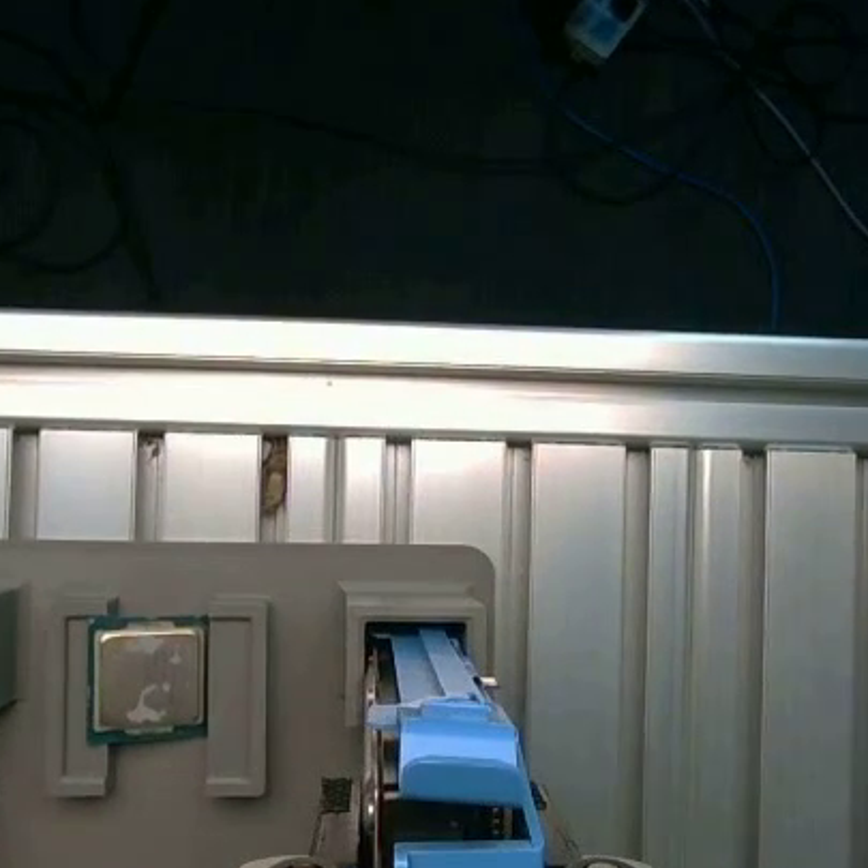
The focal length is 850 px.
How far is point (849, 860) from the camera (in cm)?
28.4
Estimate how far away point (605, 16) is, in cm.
112.7
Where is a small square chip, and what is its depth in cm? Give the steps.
Position in the image: (144, 659)
Opposite edges: (146, 620), (146, 740)
Span in the image = 740 − 620 = 120 px
Real span ≈ 3.7 cm
Distance from the camera = focal length × real span / span in the image = 850 × 3.7 / 120 = 26.2 cm
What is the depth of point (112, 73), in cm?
110.4
